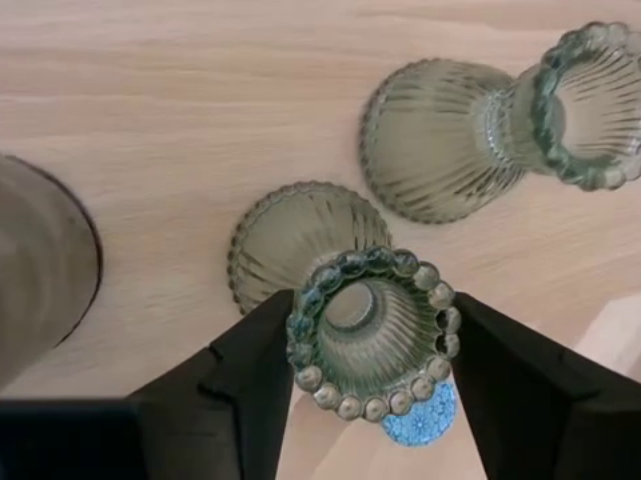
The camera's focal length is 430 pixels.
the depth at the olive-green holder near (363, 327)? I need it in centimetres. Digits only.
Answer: 11.1
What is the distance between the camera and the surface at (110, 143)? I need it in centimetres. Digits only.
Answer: 16.1
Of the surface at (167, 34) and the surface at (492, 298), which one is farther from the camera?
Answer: surface at (492, 298)
